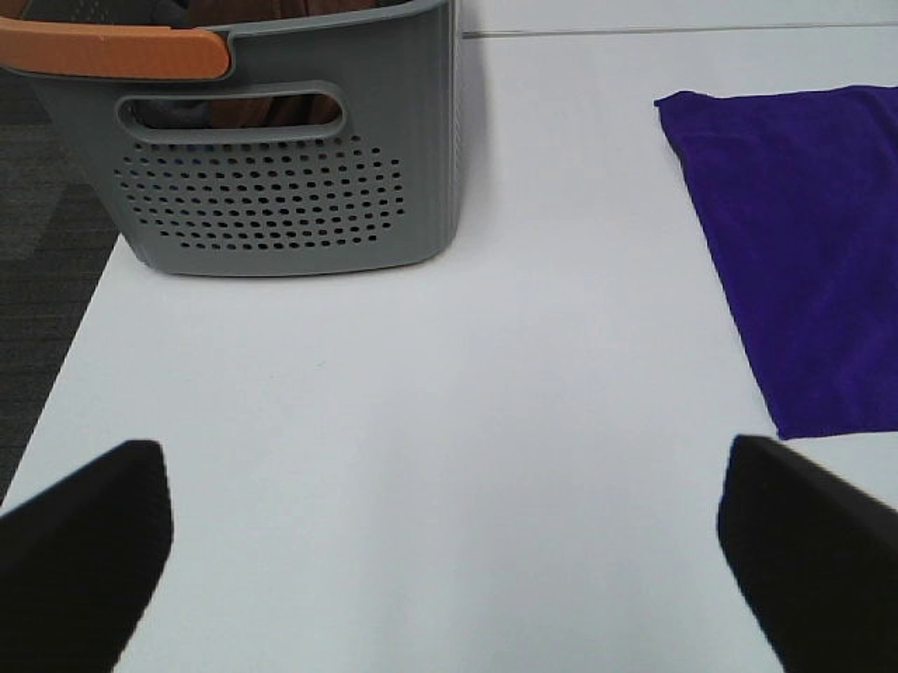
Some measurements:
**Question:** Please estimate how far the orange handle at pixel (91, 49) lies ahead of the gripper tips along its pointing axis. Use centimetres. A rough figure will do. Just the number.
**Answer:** 25

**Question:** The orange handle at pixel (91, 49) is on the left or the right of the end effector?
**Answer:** left

